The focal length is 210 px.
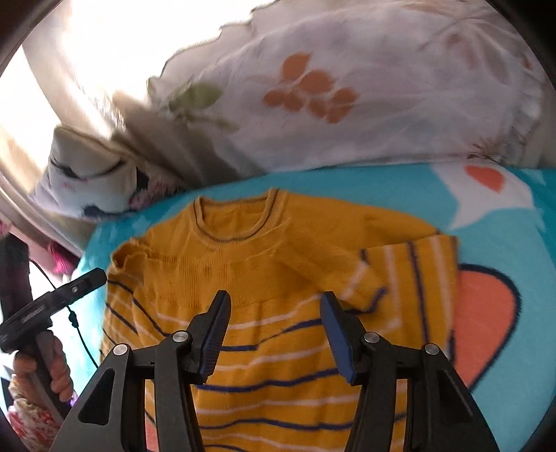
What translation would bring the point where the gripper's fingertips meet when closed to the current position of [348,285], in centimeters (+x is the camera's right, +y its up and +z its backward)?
(5.7, 0.0, -2.8)

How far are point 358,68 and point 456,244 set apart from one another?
0.565 feet

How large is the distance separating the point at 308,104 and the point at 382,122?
2.95 inches

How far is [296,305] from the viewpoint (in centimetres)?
16.7

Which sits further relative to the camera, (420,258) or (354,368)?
(420,258)

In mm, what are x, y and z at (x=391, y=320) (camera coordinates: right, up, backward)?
(87, -61, -133)

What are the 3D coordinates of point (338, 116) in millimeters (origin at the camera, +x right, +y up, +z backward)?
(62, 118, -176)

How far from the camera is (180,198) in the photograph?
1.183ft

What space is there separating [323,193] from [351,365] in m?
0.203

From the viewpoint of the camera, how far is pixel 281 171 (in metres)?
0.284

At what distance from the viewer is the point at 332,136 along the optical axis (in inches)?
7.95

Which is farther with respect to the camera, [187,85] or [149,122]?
[149,122]

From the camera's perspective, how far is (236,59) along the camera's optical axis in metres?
0.144

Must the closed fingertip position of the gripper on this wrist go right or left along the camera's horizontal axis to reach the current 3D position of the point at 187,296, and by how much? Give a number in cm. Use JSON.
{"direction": "left", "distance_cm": 9.6}

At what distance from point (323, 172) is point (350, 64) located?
143mm

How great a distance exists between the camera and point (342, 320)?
8.6 cm

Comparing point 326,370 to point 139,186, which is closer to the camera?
point 326,370

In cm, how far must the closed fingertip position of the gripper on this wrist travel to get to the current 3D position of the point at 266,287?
5.5

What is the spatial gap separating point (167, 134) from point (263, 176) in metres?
0.179

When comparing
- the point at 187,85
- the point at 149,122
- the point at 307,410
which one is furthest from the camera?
the point at 149,122

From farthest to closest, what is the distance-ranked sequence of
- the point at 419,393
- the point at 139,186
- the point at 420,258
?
the point at 139,186 → the point at 420,258 → the point at 419,393

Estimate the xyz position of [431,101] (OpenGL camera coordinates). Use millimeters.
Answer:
(145, 128, -126)

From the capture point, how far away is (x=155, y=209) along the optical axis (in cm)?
37.3

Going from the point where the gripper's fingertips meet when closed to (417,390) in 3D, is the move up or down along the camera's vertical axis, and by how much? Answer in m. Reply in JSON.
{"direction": "down", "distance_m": 0.017}

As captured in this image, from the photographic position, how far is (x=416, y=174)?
198mm

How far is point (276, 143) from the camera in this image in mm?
233

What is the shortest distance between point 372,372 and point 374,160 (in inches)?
9.02
